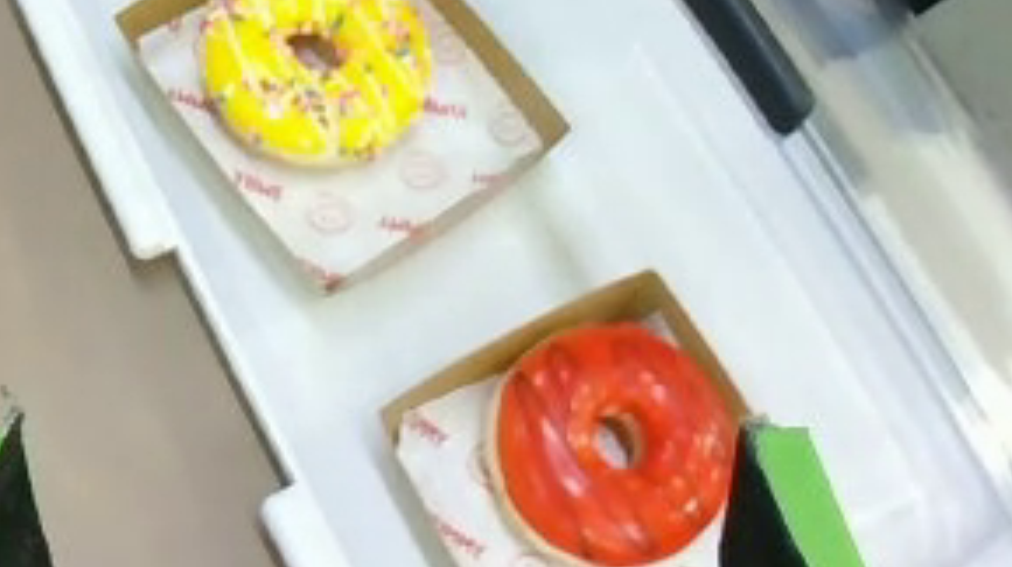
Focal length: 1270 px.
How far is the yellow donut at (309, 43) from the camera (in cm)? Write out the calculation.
Actual span ≈ 9.4 cm
Edges: (201, 61), (428, 61)
Apparent span = 428 - 201 = 227 px
Distance from the camera = focal length × actual span / apparent span = 1270 × 9.4 / 227 = 52.6 cm
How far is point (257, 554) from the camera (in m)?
0.44
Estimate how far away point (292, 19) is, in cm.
51.0
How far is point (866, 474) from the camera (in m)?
0.49
